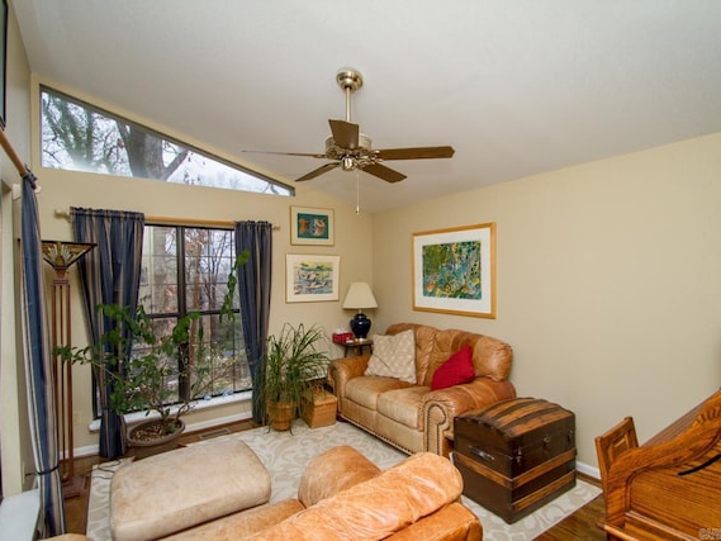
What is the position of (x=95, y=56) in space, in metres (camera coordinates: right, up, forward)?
(-1.96, 1.58, 2.69)

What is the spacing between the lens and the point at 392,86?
7.72ft

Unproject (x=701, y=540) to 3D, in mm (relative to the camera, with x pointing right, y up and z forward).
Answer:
(685, -542, 742)

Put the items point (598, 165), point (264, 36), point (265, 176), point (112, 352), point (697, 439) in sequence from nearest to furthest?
1. point (697, 439)
2. point (264, 36)
3. point (598, 165)
4. point (112, 352)
5. point (265, 176)

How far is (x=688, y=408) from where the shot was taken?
2381 millimetres

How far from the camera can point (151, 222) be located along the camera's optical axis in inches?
141

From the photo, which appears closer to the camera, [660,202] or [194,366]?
[660,202]

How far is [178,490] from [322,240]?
313 cm

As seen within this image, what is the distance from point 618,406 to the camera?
8.71 feet

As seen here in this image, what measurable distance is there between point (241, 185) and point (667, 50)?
3664mm

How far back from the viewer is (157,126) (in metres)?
3.63

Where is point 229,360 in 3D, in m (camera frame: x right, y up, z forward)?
(-1.44, -0.99, 4.03)

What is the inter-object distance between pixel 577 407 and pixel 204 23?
3711 mm

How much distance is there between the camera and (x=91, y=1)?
7.07 feet

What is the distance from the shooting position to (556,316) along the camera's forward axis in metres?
3.01

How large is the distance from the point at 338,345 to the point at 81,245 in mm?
2863

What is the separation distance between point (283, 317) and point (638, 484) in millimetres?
3801

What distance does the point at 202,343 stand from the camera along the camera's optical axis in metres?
3.80

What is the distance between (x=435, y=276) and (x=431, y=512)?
3.06 meters

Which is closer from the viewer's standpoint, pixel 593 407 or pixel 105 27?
pixel 105 27

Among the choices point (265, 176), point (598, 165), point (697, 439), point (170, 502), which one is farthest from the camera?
point (265, 176)

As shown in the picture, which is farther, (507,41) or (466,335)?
(466,335)

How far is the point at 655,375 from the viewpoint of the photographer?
8.14ft
